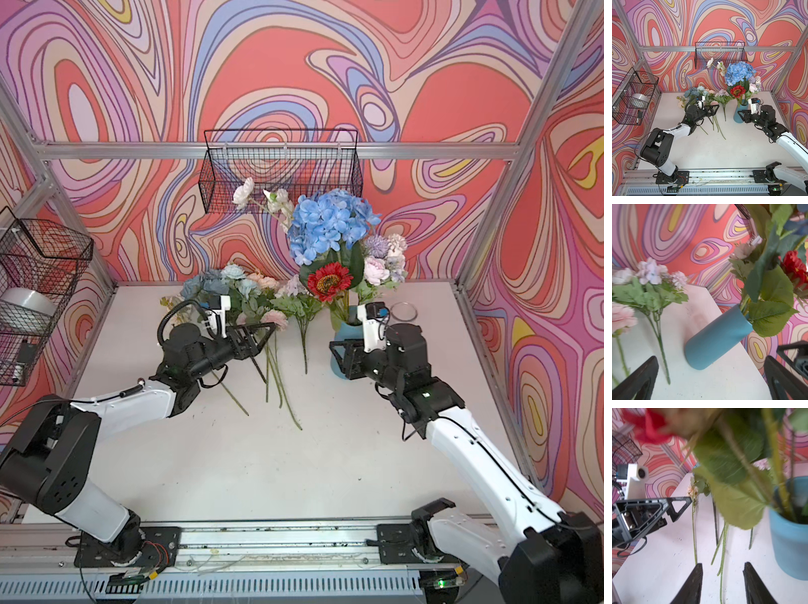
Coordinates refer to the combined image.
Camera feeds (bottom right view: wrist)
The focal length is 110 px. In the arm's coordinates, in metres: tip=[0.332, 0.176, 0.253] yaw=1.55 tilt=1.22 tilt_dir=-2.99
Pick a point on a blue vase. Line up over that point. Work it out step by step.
Blue vase: pixel (805, 540)
Spot straight below the gripper: (765, 592)
Gap right in the image ~ 0.080 m
Gap up in the image ~ 0.030 m
Image right, in the arm's axes = (cos(yaw), sin(yaw)) = (cos(1.55), sin(1.55)) = (0.021, 1.000)
Image up, in the arm's axes = (-sin(yaw), cos(yaw)) = (-1.000, 0.021)
Move = gap right * image right + gap up * image up = 0.080 * (0.021, 1.000) + 0.030 * (-1.000, 0.021) = (-0.028, 0.081) m
Target = tip + move = (0.332, 0.176) + (-0.028, 0.081) = (0.304, 0.257) m
Length of the move = sqrt((-0.028)**2 + 0.081**2) = 0.086 m
Already lined up (within 0.02 m)? 0.086 >= 0.02, so no
